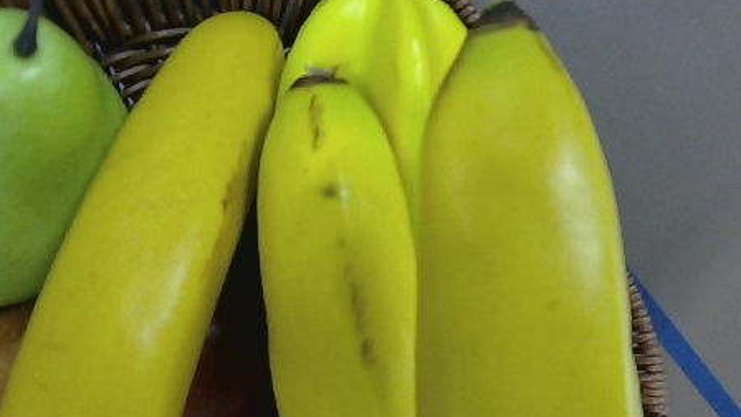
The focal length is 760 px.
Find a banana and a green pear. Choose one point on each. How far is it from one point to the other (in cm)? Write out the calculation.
Banana: at (109, 351), depth ≈ 16.9 cm
Green pear: at (32, 115), depth ≈ 18.1 cm
Gap across the image ≈ 5.9 cm
Depth gap = 18.1 - 16.9 = 1.2 cm
Straight-line distance = √(gap across the image² + depth gap²) = √(5.9² + 1.2²) = 6.0 cm
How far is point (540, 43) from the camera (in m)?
0.146
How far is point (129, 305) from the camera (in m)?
0.171
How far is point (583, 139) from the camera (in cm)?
13.9
